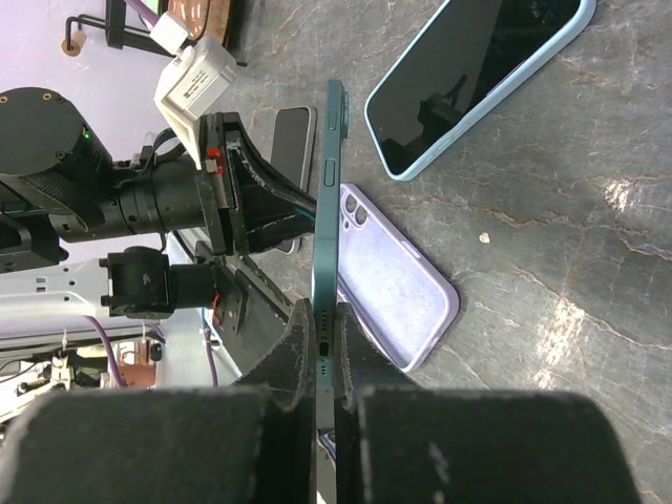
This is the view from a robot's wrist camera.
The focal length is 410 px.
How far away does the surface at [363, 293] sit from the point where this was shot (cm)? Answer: About 33.5 cm.
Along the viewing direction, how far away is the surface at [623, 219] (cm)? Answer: About 18.6 cm.
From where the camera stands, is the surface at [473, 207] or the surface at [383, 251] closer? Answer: The surface at [473, 207].
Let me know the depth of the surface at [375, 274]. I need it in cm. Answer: About 32.4 cm.
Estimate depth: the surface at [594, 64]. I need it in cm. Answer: About 19.5 cm.
